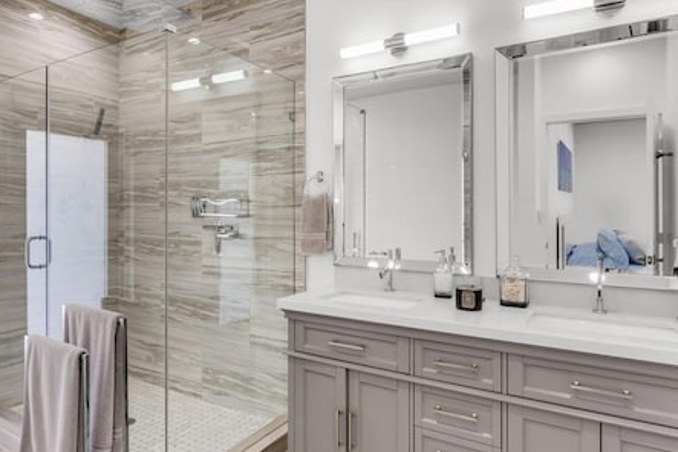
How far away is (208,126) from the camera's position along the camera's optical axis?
246cm

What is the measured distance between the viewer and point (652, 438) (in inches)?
61.5

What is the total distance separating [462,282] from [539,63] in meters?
1.03

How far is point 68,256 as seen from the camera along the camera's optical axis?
95.8 inches

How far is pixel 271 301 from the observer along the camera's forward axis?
2849 mm

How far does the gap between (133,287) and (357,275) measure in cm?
117

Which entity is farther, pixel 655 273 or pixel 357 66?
pixel 357 66

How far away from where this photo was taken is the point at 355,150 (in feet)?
8.69

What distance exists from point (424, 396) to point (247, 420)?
1.22m

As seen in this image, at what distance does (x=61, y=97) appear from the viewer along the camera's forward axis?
2554mm

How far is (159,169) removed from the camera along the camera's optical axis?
2.19 m

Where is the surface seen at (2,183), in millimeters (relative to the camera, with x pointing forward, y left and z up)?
(2739, 2079, 266)

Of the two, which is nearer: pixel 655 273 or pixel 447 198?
pixel 655 273

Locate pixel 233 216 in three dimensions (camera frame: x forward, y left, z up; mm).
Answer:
(2625, 596, 52)

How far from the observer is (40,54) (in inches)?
119

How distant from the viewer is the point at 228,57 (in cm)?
261

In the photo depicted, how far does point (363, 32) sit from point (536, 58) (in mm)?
899

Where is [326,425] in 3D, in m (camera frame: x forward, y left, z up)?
(2.10, 0.06, -0.87)

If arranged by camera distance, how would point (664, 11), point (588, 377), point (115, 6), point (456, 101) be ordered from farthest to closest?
point (115, 6) → point (456, 101) → point (664, 11) → point (588, 377)

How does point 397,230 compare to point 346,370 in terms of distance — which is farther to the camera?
point 397,230

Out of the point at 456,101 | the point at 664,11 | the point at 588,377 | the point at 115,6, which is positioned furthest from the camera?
the point at 115,6

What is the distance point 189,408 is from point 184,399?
0.32 feet

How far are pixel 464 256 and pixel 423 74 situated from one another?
0.92 m
